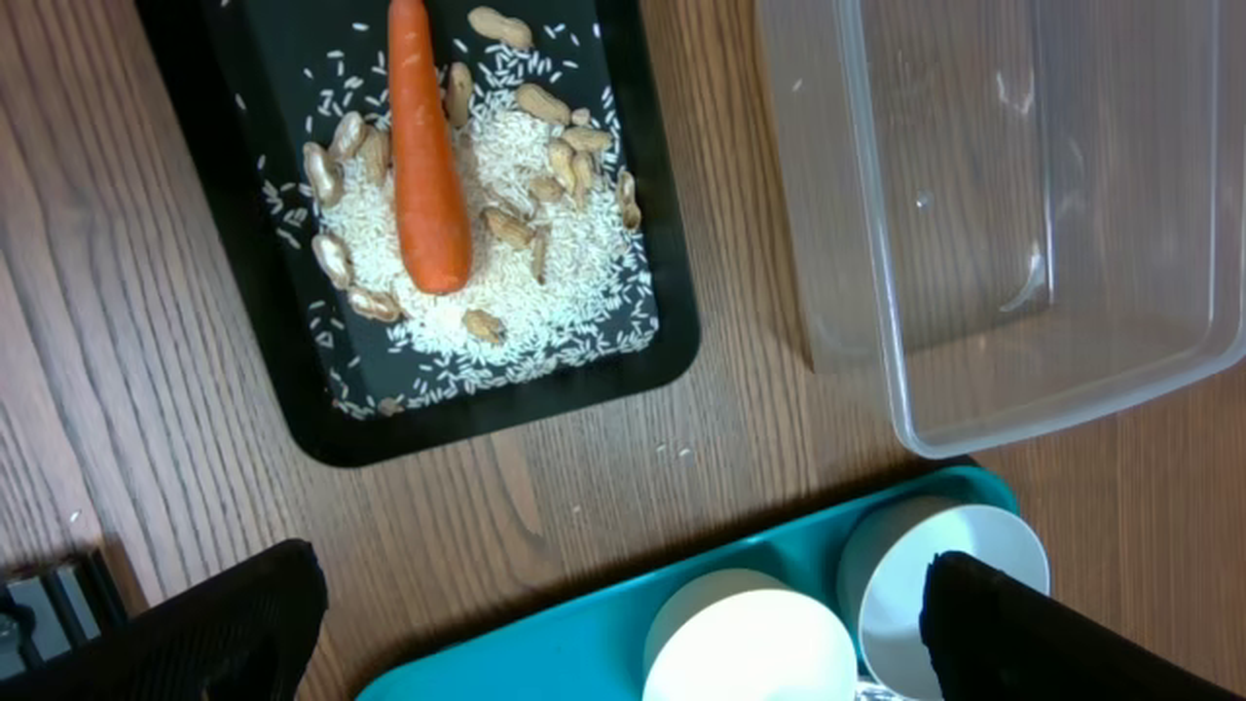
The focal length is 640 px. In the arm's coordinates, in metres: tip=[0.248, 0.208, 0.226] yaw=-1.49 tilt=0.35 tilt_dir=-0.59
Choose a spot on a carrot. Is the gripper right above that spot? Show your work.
Carrot: at (435, 226)
Where the gripper would land: (521, 337)
Gap right in the image ≈ -0.038 m
Gap up in the image ≈ 0.053 m
Image right, in the arm's axes = (cos(yaw), sin(yaw)) = (cos(-1.49), sin(-1.49)) = (0.081, -0.997)
Image up, in the arm's axes = (-sin(yaw), cos(yaw)) = (0.997, 0.081)
Move = gap right × image right + gap up × image up = -0.038 × (0.081, -0.997) + 0.053 × (0.997, 0.081) = (0.050, 0.042) m
Target = tip + move = (0.248, 0.208) + (0.050, 0.042) = (0.298, 0.250) m
Distance to move = √(0.050² + 0.042²) = 0.065 m
Lined up (within 0.02 m)? 0.065 ≥ 0.02, so no
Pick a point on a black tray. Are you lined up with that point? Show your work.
Black tray: at (343, 441)
Where the gripper would land: (521, 337)
Gap right in the image ≈ -0.084 m
Gap up in the image ≈ -0.046 m
Image right, in the arm's axes = (cos(yaw), sin(yaw)) = (cos(-1.49), sin(-1.49)) = (0.081, -0.997)
Image up, in the arm's axes = (-sin(yaw), cos(yaw)) = (0.997, 0.081)
Move = gap right × image right + gap up × image up = -0.084 × (0.081, -0.997) + (-0.046) × (0.997, 0.081) = (-0.053, 0.080) m
Target = tip + move = (0.248, 0.208) + (-0.053, 0.080) = (0.195, 0.288) m
Distance to move = √((-0.053)² + 0.080²) = 0.096 m
Lined up (within 0.02 m)? 0.096 ≥ 0.02, so no
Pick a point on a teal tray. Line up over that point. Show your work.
Teal tray: at (559, 655)
Where the gripper would land: (521, 337)
Gap right in the image ≈ 0.018 m
Gap up in the image ≈ -0.181 m
Image right, in the arm's axes = (cos(yaw), sin(yaw)) = (cos(-1.49), sin(-1.49)) = (0.081, -0.997)
Image up, in the arm's axes = (-sin(yaw), cos(yaw)) = (0.997, 0.081)
Move = gap right × image right + gap up × image up = 0.018 × (0.081, -0.997) + (-0.181) × (0.997, 0.081) = (-0.179, -0.033) m
Target = tip + move = (0.248, 0.208) + (-0.179, -0.033) = (0.069, 0.175) m
Distance to move = √((-0.179)² + (-0.033)²) = 0.182 m
Lined up before the move (within 0.02 m)? 0.182 ≥ 0.02, so no
